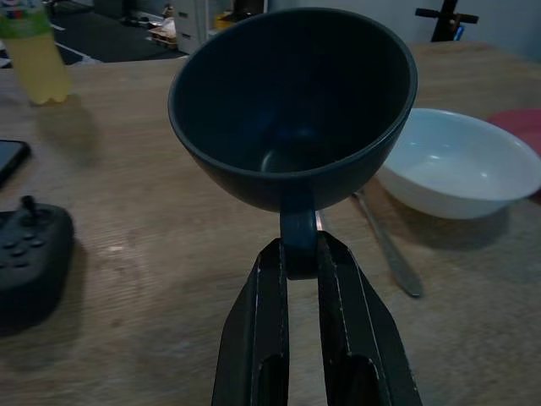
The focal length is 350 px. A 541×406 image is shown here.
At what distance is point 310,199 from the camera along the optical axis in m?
0.105

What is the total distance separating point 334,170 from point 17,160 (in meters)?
0.390

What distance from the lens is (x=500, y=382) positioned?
20.9cm

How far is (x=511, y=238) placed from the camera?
0.298 metres

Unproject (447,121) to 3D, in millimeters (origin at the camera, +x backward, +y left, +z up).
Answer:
(-354, -179, 83)

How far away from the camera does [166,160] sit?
37.1 centimetres

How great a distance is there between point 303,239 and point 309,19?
0.302ft

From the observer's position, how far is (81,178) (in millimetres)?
343

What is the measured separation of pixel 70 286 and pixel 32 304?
0.031 meters

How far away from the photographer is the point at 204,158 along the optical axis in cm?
9.9

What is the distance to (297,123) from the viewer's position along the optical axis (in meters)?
0.173

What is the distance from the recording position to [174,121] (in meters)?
0.120

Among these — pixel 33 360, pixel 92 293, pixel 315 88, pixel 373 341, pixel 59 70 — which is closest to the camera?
pixel 373 341

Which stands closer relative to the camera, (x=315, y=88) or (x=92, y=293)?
(x=315, y=88)

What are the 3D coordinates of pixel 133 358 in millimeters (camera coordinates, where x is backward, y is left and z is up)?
(-211, 87, -96)

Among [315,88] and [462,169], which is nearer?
[315,88]

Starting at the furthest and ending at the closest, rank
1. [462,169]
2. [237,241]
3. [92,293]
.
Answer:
[462,169] → [237,241] → [92,293]

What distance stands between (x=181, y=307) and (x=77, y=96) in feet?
1.269

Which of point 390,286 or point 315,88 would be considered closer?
point 315,88

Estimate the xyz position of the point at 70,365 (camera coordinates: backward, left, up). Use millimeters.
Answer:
(-208, 124, -100)

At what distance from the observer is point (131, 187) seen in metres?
0.335

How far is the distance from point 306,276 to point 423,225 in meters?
0.235

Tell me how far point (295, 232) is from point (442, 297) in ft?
0.640
